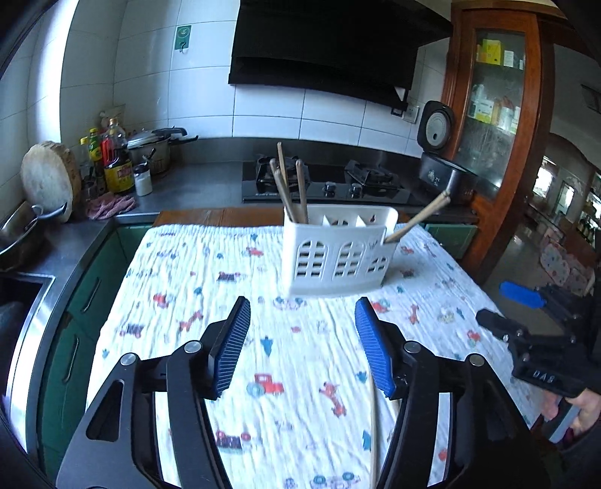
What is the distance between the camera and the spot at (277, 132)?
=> 103.2 cm.
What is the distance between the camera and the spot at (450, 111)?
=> 93.1 cm.
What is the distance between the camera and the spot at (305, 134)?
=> 106.7 cm.
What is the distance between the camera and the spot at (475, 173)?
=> 99.4 cm.
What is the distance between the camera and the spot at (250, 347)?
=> 29.4 cm.
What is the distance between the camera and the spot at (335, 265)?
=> 35.8 cm.
